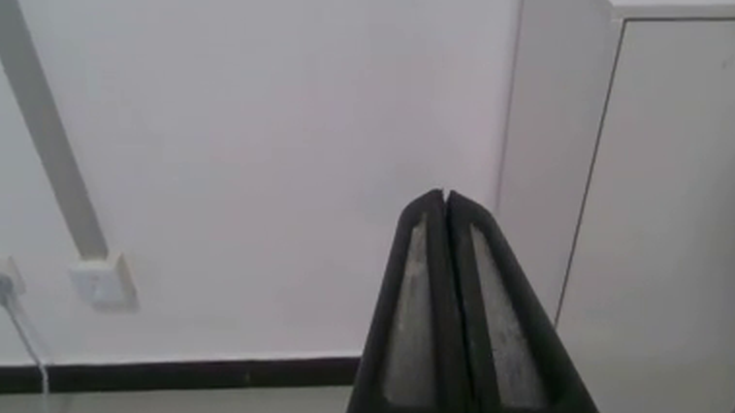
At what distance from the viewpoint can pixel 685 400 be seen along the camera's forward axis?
67.1cm

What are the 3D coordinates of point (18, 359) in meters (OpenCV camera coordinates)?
(-0.535, 0.236, 0.980)

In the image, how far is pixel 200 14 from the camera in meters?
0.670

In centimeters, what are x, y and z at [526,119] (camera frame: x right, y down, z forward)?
(16.1, -8.8, 64.4)

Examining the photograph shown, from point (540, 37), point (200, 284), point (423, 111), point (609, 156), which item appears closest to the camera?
point (609, 156)

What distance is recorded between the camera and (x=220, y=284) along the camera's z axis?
2.921ft

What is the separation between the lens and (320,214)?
821mm

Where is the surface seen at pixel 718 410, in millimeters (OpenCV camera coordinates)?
(395, 229, 687)

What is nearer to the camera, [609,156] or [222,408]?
[609,156]

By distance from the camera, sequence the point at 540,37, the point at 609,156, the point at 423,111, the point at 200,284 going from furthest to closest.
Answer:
1. the point at 200,284
2. the point at 423,111
3. the point at 540,37
4. the point at 609,156

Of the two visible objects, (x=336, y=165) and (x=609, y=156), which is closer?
(x=609, y=156)

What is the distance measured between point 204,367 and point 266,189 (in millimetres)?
354

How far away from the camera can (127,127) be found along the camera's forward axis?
0.744 metres

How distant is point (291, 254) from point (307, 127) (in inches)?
7.80

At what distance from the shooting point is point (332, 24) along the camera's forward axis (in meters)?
0.678

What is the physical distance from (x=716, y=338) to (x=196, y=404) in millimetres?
749

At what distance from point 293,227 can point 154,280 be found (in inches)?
8.61

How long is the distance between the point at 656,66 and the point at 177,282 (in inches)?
26.92

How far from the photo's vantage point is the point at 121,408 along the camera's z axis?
99.5 centimetres

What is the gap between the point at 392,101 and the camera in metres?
0.729

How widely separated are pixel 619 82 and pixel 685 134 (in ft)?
0.241

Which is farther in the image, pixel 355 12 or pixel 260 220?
pixel 260 220

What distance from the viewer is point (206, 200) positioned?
806mm
